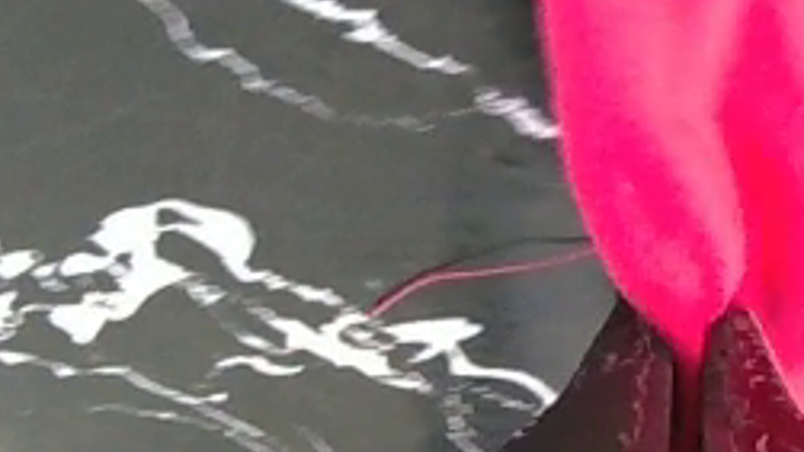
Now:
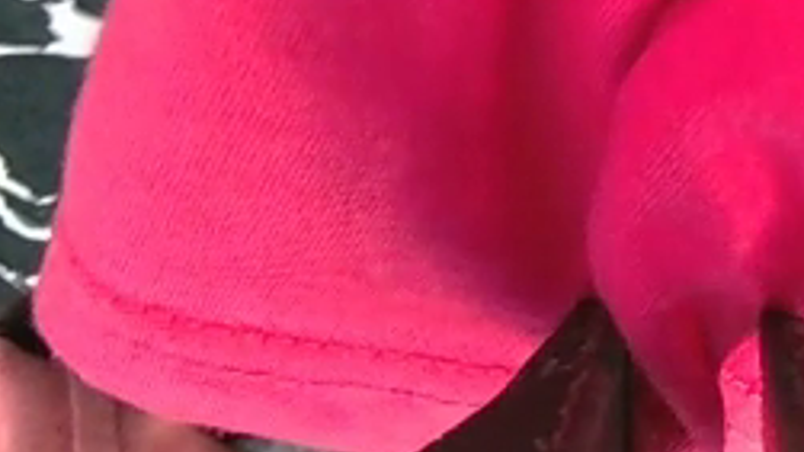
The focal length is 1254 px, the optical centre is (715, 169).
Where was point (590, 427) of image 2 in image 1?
on the gripper
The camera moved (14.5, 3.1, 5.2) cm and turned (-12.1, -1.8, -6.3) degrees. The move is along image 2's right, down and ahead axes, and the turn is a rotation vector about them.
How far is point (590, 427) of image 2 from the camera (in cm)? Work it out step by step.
Same point in image 1: it moves with the camera, so can't triangulate
Depth ≈ 10.1 cm
